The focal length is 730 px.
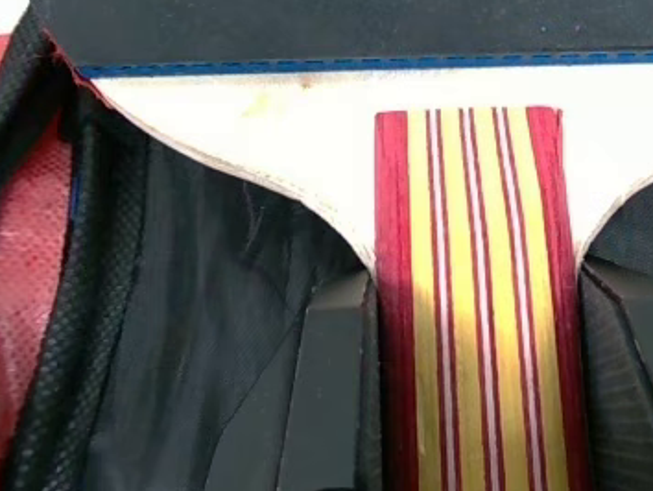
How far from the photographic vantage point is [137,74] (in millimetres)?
104

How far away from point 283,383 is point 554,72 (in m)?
0.059

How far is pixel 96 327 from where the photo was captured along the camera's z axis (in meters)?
0.120

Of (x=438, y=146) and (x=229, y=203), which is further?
(x=229, y=203)

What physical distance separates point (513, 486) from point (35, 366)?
76 millimetres

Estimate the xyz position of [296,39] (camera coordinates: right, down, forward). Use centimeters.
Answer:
(-0.4, -3.0, 10.5)

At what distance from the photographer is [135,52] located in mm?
105

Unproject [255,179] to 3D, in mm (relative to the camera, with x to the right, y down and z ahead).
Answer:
(-10, -9, 103)

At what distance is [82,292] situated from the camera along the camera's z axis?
11.9 cm

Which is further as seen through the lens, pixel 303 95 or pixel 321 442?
pixel 303 95

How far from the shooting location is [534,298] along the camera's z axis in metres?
0.084

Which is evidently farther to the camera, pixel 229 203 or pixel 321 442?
pixel 229 203

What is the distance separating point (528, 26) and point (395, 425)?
0.194ft

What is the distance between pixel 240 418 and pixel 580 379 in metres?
0.039

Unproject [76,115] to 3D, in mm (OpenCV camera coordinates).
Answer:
(-42, -22, 127)

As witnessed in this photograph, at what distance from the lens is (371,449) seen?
67 mm

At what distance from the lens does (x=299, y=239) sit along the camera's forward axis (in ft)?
0.389

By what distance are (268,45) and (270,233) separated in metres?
0.031

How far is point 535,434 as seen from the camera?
0.256ft

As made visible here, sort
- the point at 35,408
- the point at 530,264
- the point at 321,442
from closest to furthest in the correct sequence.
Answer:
the point at 321,442 < the point at 530,264 < the point at 35,408

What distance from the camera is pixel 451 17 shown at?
0.338ft

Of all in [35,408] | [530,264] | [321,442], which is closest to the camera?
[321,442]
